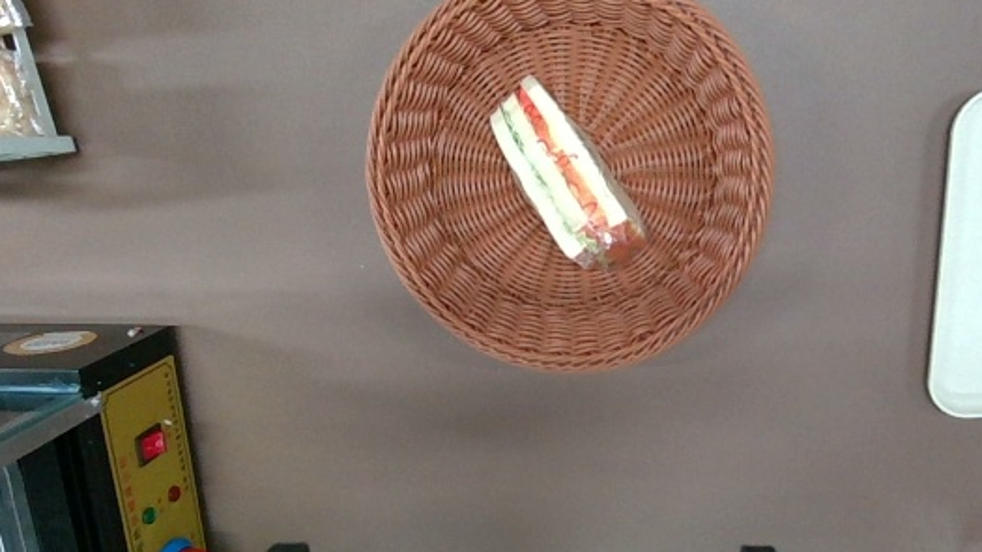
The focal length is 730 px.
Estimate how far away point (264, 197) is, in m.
0.591
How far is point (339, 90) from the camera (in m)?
0.564
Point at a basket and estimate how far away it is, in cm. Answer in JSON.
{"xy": [449, 247], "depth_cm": 57.9}
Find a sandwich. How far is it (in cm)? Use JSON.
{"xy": [565, 174], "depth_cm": 47.8}
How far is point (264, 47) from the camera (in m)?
0.558
